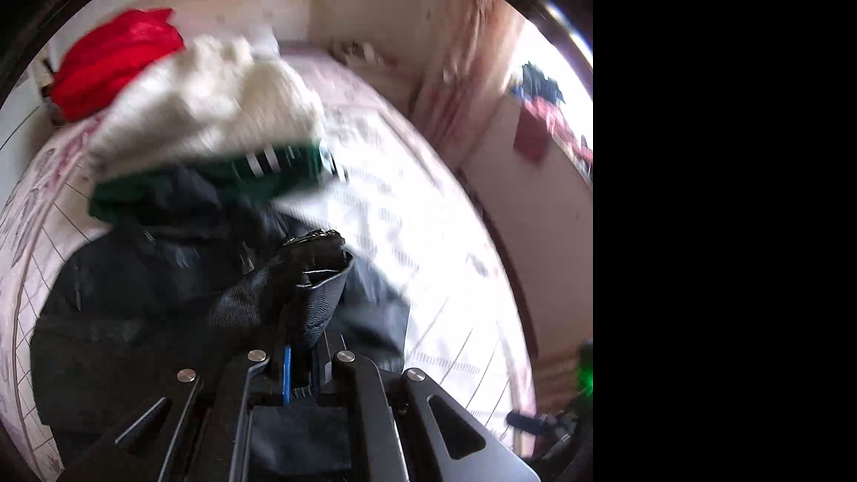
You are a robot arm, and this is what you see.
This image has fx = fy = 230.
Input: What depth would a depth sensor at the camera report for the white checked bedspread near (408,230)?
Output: 12.0 inches.
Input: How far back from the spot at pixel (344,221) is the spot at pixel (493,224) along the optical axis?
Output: 22.8 inches.
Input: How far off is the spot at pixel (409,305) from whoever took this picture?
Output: 9.5 inches.
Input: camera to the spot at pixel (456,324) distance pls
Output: 9.2 inches.
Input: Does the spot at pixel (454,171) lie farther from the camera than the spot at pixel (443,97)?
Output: Yes.
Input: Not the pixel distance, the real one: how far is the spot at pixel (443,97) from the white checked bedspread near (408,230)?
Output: 45.9 inches.
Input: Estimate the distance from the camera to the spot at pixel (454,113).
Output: 32.7 inches.
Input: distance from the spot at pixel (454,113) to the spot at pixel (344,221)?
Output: 45.6 inches.
